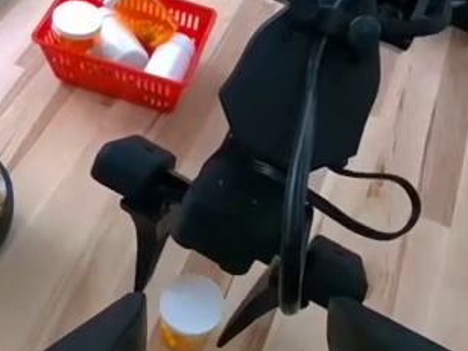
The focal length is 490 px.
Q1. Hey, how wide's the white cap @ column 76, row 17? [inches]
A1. ~1.7 in

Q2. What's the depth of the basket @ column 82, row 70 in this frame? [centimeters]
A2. ~47.5 cm

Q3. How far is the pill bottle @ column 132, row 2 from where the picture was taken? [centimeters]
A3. ~49.1 cm

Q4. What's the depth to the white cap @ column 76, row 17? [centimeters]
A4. ~44.7 cm

